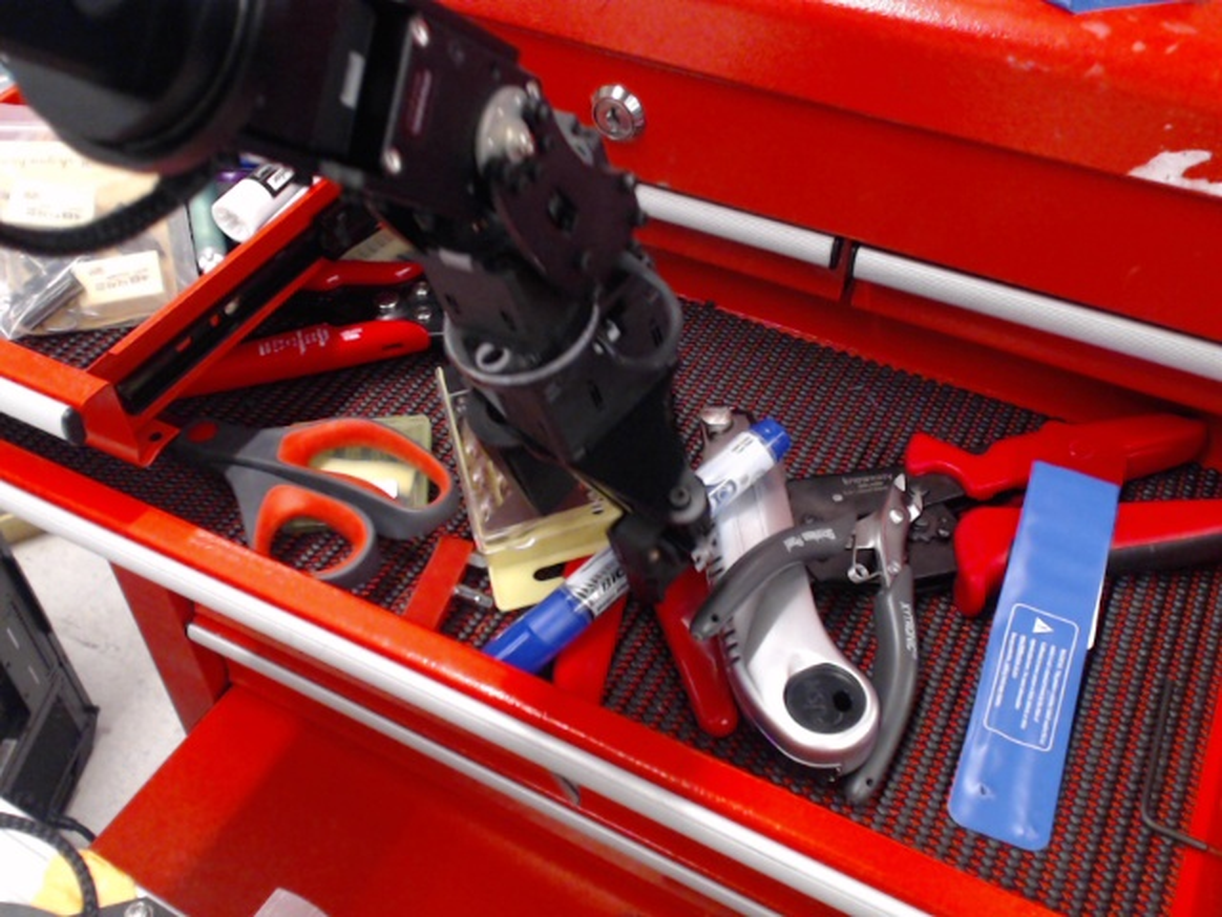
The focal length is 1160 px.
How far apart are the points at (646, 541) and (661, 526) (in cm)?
0.6
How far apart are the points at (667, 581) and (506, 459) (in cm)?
6.4
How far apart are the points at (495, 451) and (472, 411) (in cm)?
1.8
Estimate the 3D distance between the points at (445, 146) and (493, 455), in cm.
16.9
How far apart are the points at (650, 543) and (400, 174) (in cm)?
14.4
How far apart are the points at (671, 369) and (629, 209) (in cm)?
6.4
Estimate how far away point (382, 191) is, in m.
0.197
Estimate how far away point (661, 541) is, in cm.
31.8
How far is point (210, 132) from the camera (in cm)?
16.5
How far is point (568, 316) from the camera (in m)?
0.278
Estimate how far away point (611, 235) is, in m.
0.268
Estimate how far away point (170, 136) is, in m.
0.159
